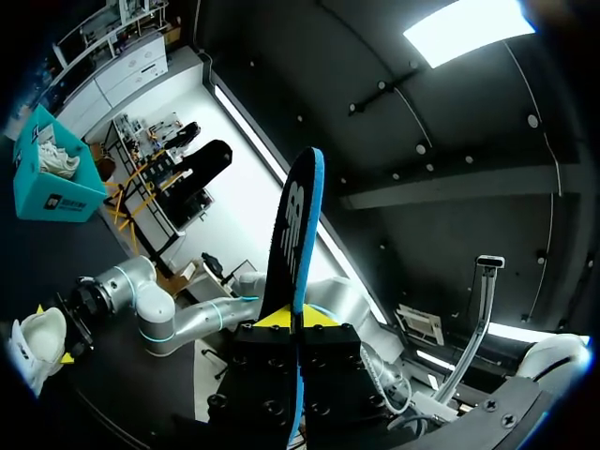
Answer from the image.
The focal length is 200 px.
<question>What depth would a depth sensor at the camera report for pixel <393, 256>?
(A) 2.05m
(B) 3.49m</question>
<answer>B</answer>
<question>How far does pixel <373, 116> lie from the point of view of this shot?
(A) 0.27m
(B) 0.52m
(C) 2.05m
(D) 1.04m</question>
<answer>C</answer>
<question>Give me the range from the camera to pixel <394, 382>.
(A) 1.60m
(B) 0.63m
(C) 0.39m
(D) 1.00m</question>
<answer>C</answer>
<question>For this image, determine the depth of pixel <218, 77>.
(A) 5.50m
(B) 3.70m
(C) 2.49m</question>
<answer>C</answer>
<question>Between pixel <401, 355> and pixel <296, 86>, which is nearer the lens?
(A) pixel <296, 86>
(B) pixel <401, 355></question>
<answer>A</answer>
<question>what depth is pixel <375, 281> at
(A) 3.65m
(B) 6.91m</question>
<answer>A</answer>
